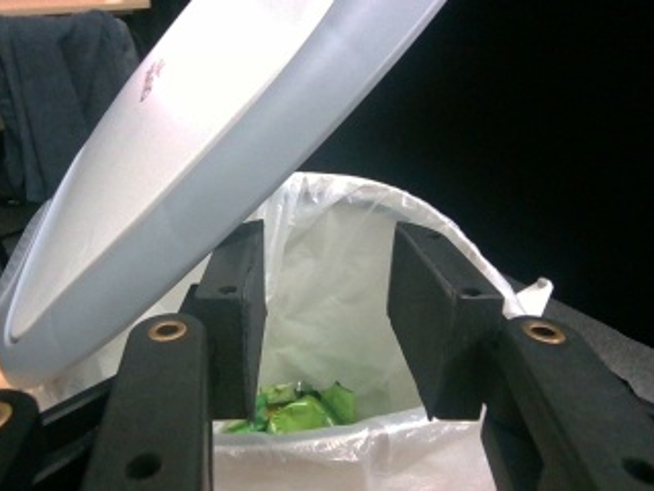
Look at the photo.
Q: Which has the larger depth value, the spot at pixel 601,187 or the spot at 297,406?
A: The spot at pixel 601,187 lies farther out.
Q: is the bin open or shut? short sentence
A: The bin is open.
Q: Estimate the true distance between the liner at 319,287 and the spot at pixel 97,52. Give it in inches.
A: That's roughly 31.6 inches.
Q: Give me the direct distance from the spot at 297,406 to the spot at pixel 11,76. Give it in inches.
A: Roughly 32.1 inches.
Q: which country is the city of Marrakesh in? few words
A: Morocco
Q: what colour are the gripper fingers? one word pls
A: Black
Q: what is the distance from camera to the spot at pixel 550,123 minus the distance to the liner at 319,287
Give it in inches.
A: About 34.2 inches.
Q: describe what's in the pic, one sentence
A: A black two-finger gripper is over a lined bin with some crumpled green packaging at the bottom and a pale lid tilted up on the left.
